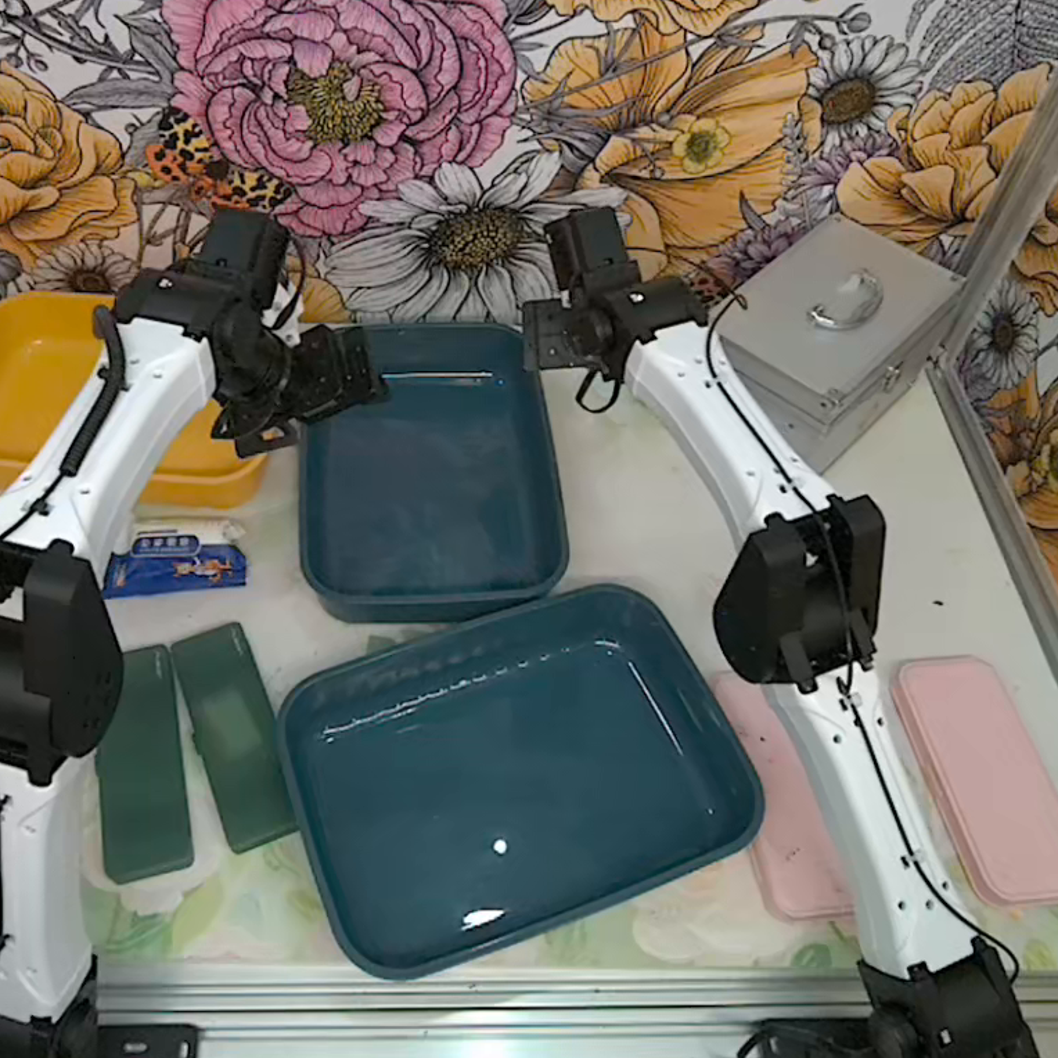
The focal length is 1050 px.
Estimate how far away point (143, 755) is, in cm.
90.5
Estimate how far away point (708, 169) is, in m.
1.111
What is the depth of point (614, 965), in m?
0.813
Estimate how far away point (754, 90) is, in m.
1.034
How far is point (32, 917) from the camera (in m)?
0.612
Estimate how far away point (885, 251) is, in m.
1.113
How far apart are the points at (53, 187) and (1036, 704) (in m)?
1.089
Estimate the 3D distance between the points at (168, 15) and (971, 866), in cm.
100.0
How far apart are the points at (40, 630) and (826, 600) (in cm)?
50.1
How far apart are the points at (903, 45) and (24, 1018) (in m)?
1.077
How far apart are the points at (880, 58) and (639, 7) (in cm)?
24.7
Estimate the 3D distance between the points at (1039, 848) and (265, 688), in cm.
64.6
